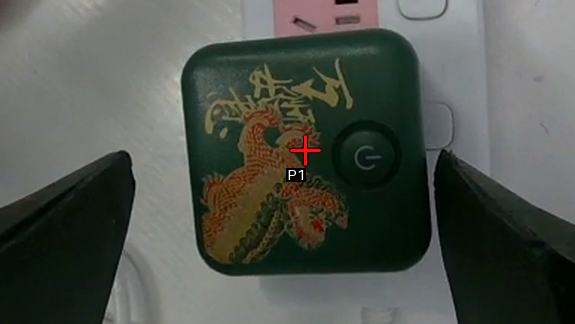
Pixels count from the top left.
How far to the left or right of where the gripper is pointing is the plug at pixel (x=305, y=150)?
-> 0.6 cm to the right
